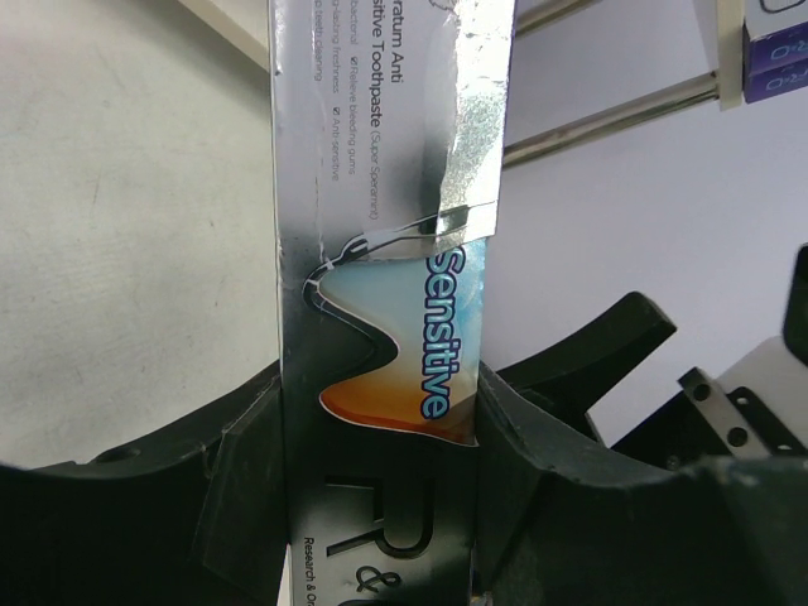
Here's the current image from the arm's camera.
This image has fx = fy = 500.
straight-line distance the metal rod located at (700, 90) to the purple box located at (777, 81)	5.4 cm
